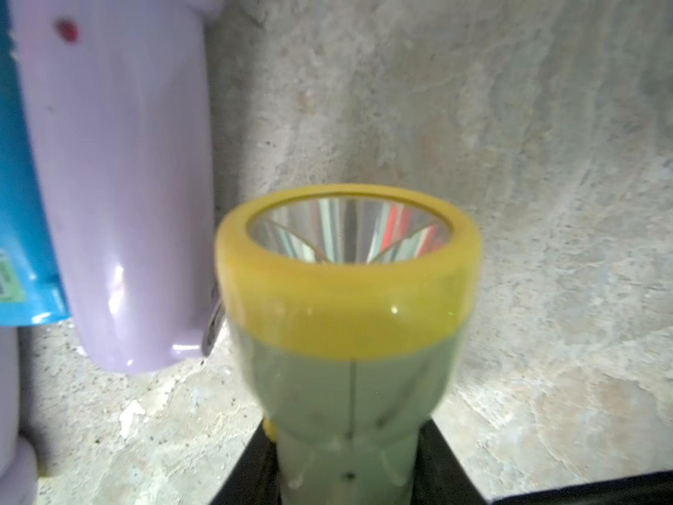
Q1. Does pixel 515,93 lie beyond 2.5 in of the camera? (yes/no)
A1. yes

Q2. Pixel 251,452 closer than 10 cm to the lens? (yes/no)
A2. yes

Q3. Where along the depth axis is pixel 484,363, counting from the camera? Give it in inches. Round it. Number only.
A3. 4

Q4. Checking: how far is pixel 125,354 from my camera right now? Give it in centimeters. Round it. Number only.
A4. 8

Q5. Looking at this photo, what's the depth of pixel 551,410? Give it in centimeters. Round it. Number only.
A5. 11

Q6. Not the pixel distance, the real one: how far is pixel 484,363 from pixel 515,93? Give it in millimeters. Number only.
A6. 89

